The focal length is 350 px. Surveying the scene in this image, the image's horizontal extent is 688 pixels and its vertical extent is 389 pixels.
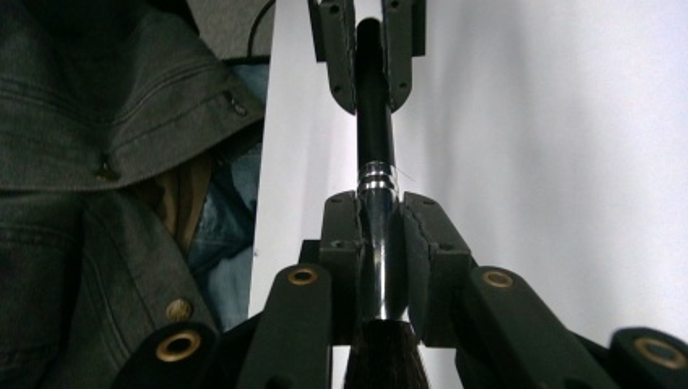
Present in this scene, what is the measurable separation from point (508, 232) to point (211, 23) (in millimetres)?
1050

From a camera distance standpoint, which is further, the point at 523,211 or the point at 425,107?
the point at 425,107

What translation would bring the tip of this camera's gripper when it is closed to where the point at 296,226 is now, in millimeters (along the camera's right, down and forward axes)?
(-36, 12, 90)

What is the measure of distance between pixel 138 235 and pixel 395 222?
0.822ft

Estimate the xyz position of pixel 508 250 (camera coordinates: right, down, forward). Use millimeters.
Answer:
(86, 29, 184)

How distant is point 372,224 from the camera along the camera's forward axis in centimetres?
8.7

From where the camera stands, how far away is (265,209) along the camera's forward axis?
0.21 metres

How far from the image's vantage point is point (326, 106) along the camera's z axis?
0.721 feet

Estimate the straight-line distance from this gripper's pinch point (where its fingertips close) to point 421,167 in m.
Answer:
0.10

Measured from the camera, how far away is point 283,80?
0.23 m

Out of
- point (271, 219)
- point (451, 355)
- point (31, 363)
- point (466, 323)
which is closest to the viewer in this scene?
point (466, 323)

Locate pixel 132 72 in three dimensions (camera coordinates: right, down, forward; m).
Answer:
(-0.179, -0.104, 0.296)

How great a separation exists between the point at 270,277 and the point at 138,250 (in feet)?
0.45

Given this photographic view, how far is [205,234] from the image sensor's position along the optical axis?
302mm

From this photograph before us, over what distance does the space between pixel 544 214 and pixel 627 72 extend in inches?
3.90

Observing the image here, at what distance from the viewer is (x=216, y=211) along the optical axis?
30.9cm

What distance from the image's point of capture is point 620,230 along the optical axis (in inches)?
7.05

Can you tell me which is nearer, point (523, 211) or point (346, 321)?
point (346, 321)

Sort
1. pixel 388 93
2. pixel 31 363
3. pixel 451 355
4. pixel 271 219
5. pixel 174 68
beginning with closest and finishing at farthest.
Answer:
pixel 388 93, pixel 451 355, pixel 271 219, pixel 31 363, pixel 174 68

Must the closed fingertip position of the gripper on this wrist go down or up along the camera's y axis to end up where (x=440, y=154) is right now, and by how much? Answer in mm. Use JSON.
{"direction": "up", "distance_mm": 29}

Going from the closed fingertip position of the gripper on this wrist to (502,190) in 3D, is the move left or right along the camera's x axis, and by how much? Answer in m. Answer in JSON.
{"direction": "right", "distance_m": 0.078}

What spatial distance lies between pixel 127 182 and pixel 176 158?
0.04 metres

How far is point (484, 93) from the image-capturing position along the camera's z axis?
208 mm

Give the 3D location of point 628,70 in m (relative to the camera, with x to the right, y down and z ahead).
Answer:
(0.163, -0.071, 0.200)

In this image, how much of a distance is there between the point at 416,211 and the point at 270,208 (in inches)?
5.45

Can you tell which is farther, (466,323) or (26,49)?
(26,49)

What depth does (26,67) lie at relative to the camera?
234 mm
